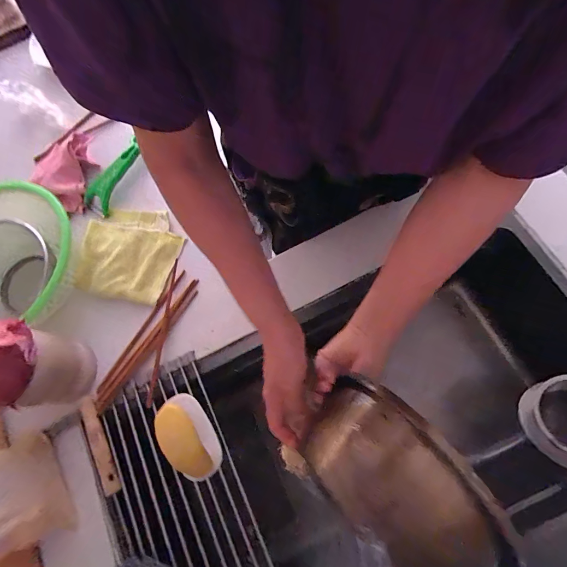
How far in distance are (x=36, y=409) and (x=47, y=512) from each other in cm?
14.6

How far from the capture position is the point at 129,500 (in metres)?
0.416

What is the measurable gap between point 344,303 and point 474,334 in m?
0.386

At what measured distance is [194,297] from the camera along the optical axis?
1.682ft

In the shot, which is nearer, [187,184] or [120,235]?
[187,184]

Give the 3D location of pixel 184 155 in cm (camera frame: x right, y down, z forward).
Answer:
(-10.1, -12.8, 31.8)

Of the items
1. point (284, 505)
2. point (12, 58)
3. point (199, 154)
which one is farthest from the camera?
point (12, 58)

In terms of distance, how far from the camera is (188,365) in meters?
0.474

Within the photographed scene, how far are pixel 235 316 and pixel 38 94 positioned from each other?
70.2cm

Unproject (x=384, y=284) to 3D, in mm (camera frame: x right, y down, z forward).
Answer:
(122, 3, 379)

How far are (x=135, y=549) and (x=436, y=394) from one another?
2.013 feet

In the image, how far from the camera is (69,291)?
0.512m

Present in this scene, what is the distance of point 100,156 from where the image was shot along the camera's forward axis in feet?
2.071

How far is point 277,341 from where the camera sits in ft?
1.173

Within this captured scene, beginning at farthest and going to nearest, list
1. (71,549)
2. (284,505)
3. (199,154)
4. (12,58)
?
(12,58), (284,505), (71,549), (199,154)

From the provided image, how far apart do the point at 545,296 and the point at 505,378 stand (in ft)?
0.672

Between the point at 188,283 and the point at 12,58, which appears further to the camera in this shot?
the point at 12,58

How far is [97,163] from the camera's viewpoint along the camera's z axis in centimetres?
62.9

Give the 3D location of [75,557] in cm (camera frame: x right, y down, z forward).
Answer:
(-30.0, 39.6, 41.8)

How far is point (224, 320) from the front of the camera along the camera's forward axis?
497 mm

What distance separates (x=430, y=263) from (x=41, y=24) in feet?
1.262

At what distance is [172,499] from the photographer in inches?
16.27

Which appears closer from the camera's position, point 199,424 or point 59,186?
point 199,424
